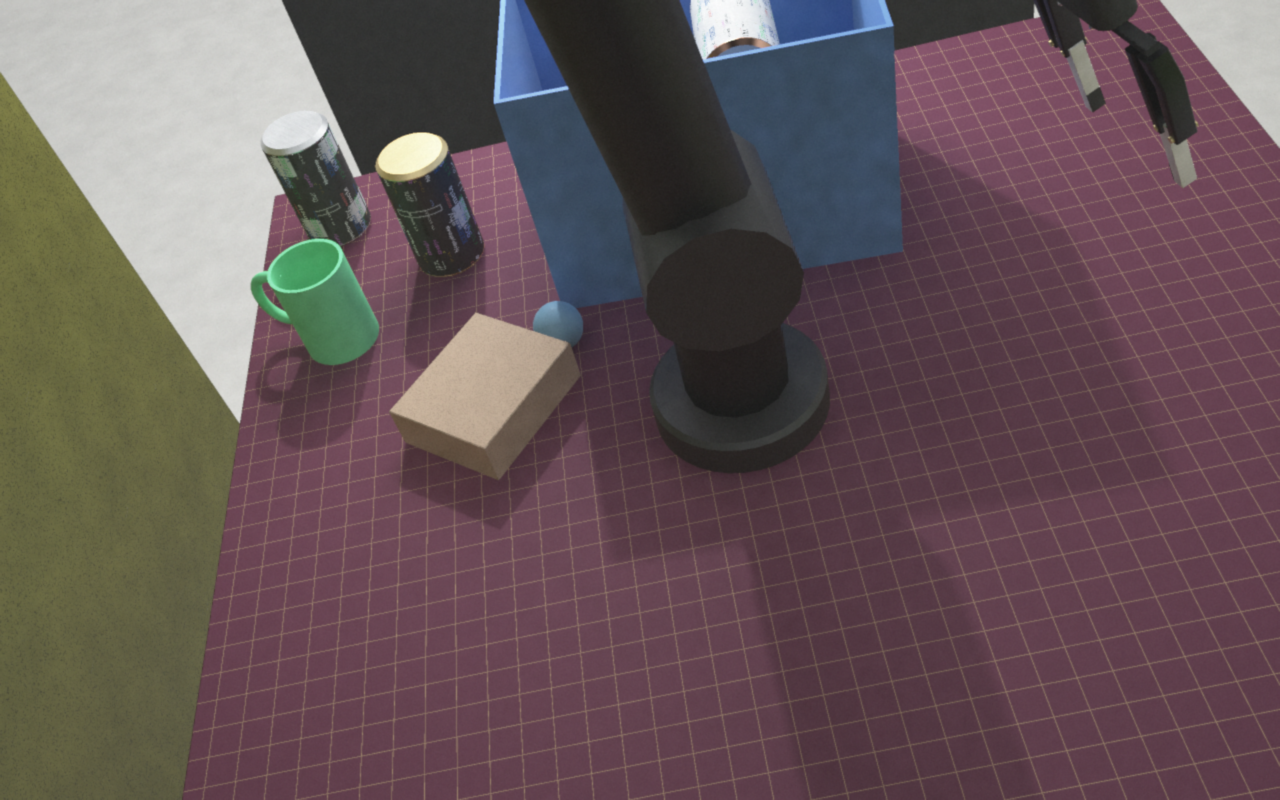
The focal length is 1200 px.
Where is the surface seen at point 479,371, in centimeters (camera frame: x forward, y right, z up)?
(97.8, -13.1, 2.3)

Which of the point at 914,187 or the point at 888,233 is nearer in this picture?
the point at 888,233

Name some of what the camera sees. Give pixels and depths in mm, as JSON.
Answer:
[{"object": "mug", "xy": [320, 307], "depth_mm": 1029}]

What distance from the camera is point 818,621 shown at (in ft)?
2.668

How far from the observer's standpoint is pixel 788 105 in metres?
0.919

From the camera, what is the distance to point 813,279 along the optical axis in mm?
1032

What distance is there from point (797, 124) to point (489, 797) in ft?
1.778

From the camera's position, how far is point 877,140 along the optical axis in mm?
947

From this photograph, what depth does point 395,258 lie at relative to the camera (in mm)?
1163

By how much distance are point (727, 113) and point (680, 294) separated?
8.36 inches

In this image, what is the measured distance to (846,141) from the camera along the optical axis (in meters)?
0.946

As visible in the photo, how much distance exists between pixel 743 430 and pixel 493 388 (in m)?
0.209

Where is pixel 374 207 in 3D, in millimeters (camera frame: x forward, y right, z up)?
(1225, -271, 196)

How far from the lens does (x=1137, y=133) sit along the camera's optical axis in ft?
3.528

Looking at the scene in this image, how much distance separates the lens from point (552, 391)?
3.213ft

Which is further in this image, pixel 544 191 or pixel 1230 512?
pixel 544 191

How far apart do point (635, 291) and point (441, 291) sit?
191 millimetres

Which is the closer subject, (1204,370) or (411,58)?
(1204,370)
